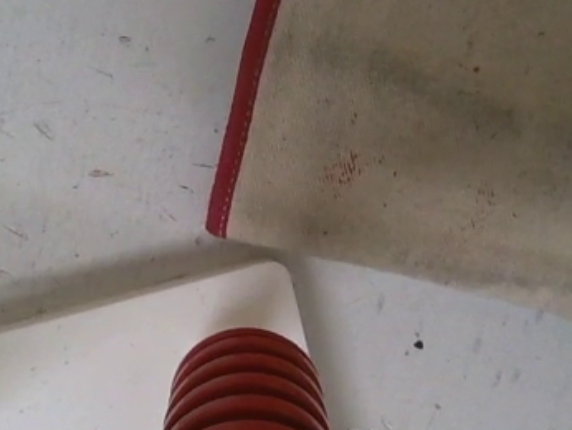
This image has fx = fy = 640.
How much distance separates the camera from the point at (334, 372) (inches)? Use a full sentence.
The point at (334, 372) sits 7.3 inches from the camera.
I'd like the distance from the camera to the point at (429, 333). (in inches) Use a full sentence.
The camera sees the point at (429, 333) at a depth of 7.5 inches.
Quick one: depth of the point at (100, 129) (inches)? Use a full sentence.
From where the picture was taken, the point at (100, 129) is about 6.7 inches away.
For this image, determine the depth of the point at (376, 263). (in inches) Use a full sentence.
Along the camera's viewing axis, the point at (376, 263) is 6.7 inches out.
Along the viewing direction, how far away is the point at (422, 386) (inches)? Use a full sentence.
The point at (422, 386) lies at roughly 7.5 inches from the camera.
